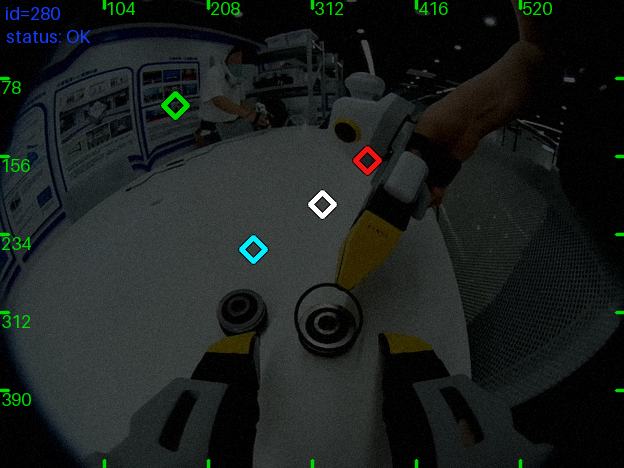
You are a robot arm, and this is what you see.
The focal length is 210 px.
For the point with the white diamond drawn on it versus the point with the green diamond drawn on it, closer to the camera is the point with the white diamond drawn on it.
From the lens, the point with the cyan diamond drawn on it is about 0.243 meters away.
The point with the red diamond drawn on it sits 0.187 meters from the camera.
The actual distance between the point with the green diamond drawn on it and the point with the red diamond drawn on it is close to 2.625 meters.
